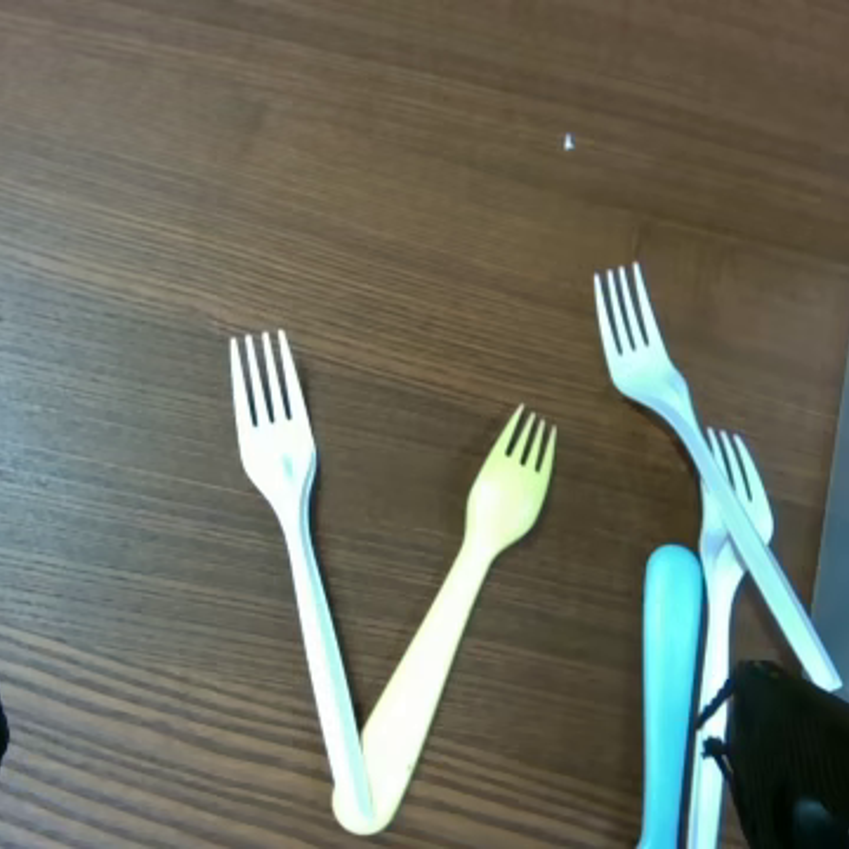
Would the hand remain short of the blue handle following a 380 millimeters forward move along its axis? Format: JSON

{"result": false}

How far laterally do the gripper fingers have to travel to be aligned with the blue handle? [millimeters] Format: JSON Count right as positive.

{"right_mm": 112}

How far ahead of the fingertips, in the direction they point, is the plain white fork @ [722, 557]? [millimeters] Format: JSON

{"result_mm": 158}

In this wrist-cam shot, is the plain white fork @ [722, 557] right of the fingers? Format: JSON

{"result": true}

